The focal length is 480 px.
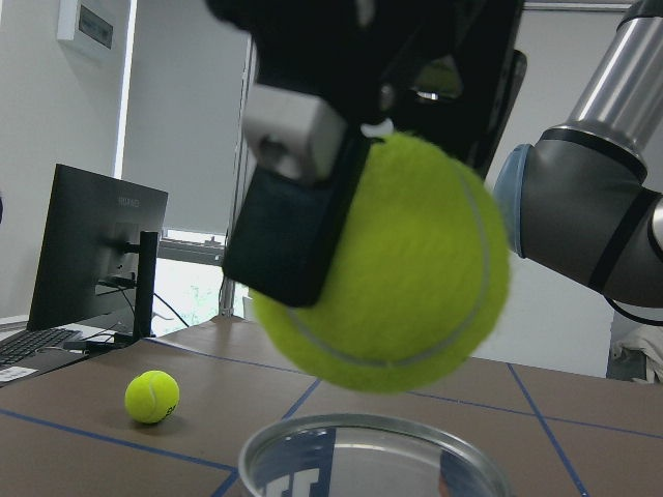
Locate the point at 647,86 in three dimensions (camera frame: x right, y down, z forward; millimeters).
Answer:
(234, -122, 354)

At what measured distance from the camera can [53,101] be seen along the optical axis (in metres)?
2.252

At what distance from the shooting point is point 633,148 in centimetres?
32.6

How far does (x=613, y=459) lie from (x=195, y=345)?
79.8 centimetres

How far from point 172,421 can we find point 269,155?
640 millimetres

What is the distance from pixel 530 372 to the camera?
1.170m

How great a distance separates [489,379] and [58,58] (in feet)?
7.682

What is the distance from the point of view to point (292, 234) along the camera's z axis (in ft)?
0.334

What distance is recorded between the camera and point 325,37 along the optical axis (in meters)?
0.083

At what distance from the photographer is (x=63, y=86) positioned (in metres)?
2.303

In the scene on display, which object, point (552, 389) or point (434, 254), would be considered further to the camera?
point (552, 389)

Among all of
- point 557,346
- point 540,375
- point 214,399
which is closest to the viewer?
point 214,399

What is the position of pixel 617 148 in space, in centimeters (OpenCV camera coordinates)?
(19.2, -6.8, 32.1)

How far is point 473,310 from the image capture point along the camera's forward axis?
4.33 inches

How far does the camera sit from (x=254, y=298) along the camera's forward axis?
11.5 centimetres

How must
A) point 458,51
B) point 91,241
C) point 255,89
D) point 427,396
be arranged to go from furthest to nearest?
point 91,241
point 427,396
point 458,51
point 255,89

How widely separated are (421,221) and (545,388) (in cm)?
107.7

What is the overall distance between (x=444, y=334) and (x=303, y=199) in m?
0.044

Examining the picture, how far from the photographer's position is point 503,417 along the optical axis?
822 millimetres

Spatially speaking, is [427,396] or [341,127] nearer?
[341,127]

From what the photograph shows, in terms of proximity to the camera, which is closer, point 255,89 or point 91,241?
point 255,89

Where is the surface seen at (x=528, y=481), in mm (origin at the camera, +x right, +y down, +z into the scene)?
(247, 290, 600)

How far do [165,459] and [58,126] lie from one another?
2.243 meters
